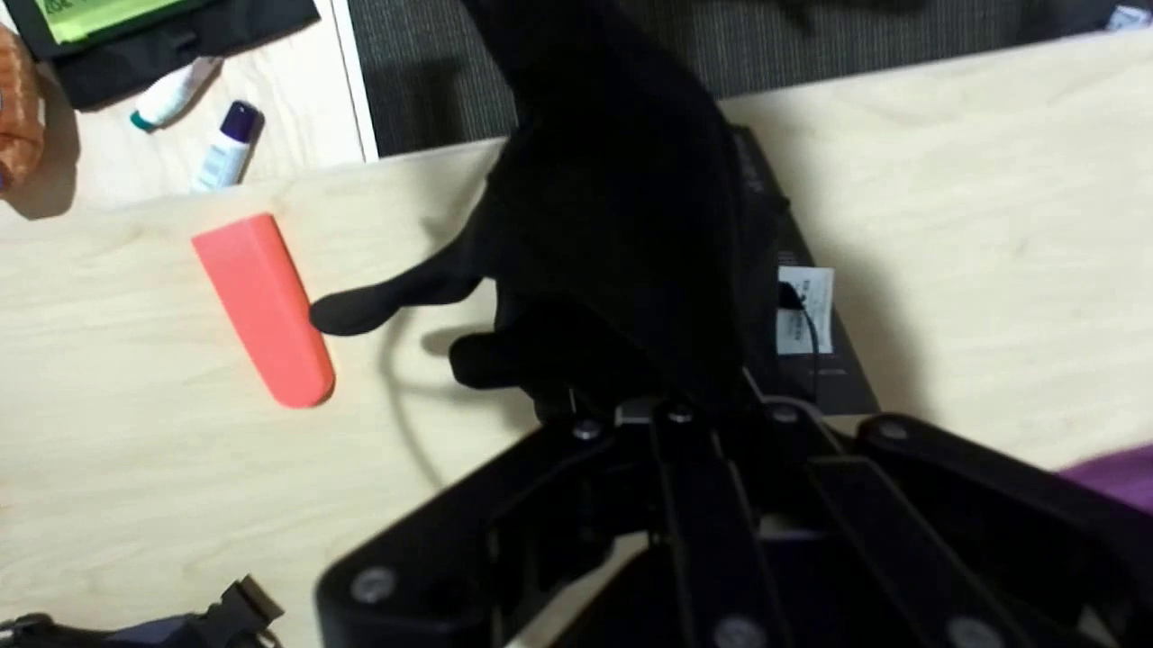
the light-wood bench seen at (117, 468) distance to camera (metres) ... 0.406
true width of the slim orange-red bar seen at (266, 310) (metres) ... 0.042
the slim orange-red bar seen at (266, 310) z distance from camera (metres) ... 0.354
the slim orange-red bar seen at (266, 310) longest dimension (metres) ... 0.107
